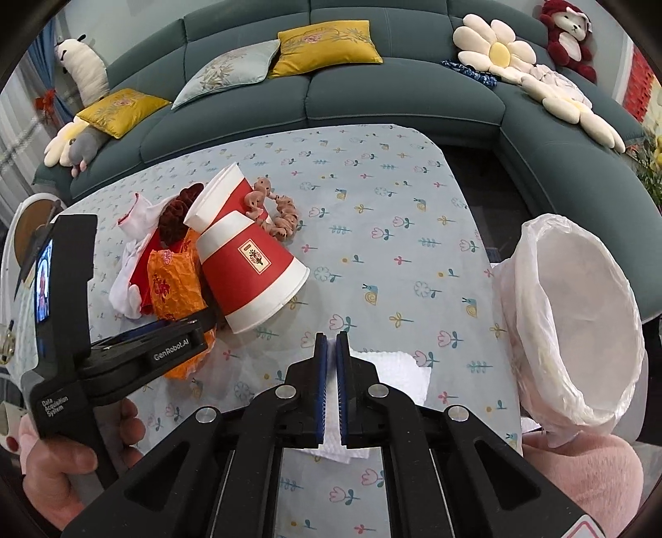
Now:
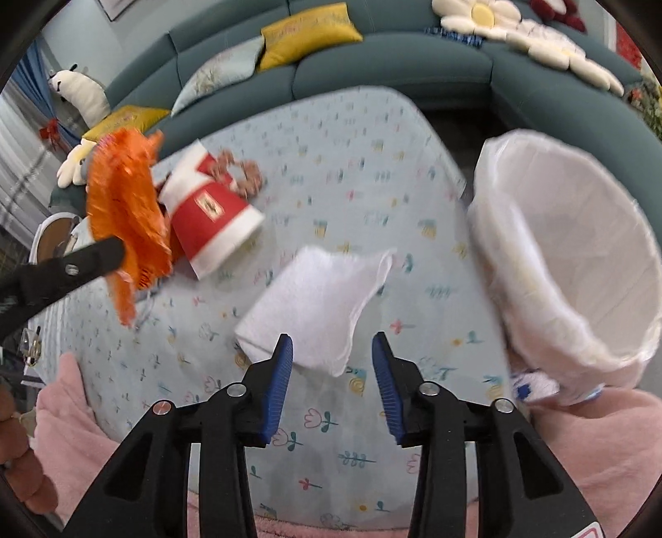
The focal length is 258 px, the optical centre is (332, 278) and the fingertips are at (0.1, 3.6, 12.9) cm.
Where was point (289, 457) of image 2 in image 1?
[346, 510]
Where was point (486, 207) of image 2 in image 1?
[527, 300]
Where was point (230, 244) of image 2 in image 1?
[275, 300]
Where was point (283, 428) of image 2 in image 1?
[341, 486]
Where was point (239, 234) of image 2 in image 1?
[285, 290]
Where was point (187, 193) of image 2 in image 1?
[228, 238]
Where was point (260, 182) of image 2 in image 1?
[296, 223]
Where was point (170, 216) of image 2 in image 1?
[203, 260]
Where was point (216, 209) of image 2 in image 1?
[262, 261]
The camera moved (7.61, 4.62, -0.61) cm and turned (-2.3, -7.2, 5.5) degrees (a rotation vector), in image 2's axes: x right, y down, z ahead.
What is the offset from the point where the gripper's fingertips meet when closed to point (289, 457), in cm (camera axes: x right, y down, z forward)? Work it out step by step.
In image 1: (346, 510)
Lens distortion: too large to triangulate
Depth by eye ~ 15.0 cm
Right of the camera ~ -3.1 cm
Down from the camera ~ 12.8 cm
Offset = (right, down, depth) - fingertips = (-3.1, 12.8, 15.0) - (0.1, 3.6, 12.9) = (-3.2, 9.2, 2.1) cm
Would closing now pinch that exact spot? no
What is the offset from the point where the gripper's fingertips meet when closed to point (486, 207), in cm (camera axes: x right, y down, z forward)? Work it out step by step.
In image 1: (527, 300)
Lens distortion: too large to triangulate
Depth by eye ~ 16.0 cm
Right of the camera ~ 11.3 cm
Down from the camera ~ -5.2 cm
Offset = (right, down, depth) - fingertips = (11.3, -5.2, 16.0) - (0.1, 3.6, 12.9) = (11.2, -8.8, 3.1) cm
Would closing now pinch that exact spot? no
